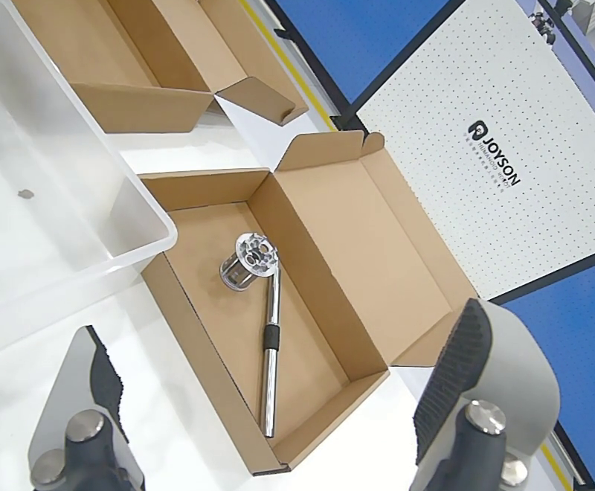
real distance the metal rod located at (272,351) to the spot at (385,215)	0.3 metres
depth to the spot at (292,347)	0.4 metres
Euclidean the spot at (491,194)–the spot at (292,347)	1.8 metres
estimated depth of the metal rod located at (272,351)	0.4 metres
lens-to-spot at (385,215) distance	0.6 metres
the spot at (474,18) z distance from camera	1.7 metres
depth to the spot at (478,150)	1.9 metres
